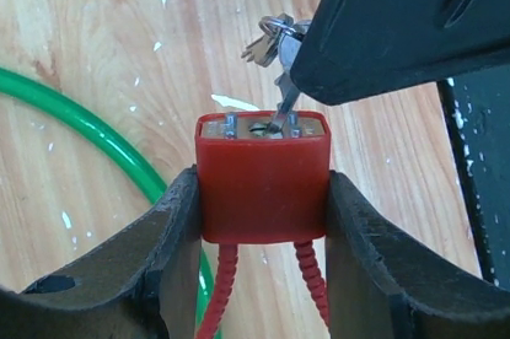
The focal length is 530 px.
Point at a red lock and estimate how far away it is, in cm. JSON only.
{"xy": [261, 166], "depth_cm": 12.6}
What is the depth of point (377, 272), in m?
0.082
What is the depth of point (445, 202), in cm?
29.9
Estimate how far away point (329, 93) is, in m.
0.119
